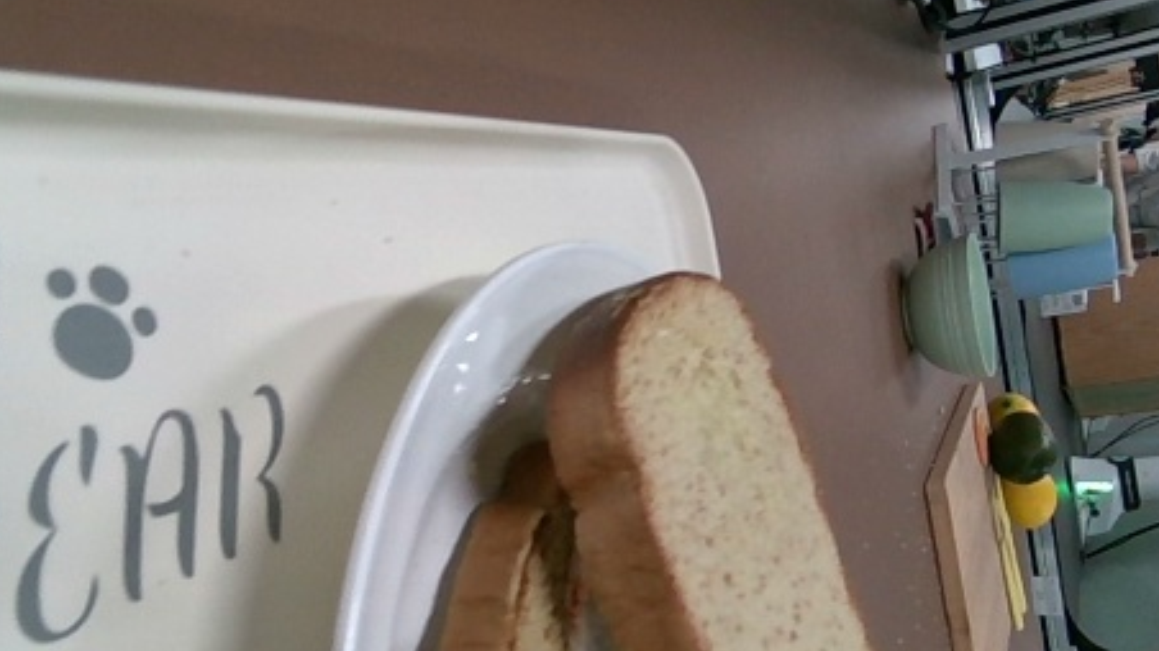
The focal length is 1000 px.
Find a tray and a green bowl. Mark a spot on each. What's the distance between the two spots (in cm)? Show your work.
Tray: pixel (62, 352), depth ≈ 15.5 cm
Green bowl: pixel (944, 290), depth ≈ 76.6 cm
Offset across the image ≈ 39.7 cm
Depth offset = 76.6 - 15.5 = 61.1 cm
Straight-line distance = sqrt(offset across the image^2 + depth offset^2) = sqrt(39.7^2 + 61.1^2) = 72.9 cm
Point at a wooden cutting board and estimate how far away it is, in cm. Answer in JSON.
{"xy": [973, 534], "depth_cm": 84.6}
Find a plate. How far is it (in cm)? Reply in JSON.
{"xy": [473, 406], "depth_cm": 22.1}
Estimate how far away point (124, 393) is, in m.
0.164
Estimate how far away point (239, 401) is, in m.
0.185
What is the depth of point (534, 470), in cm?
23.5
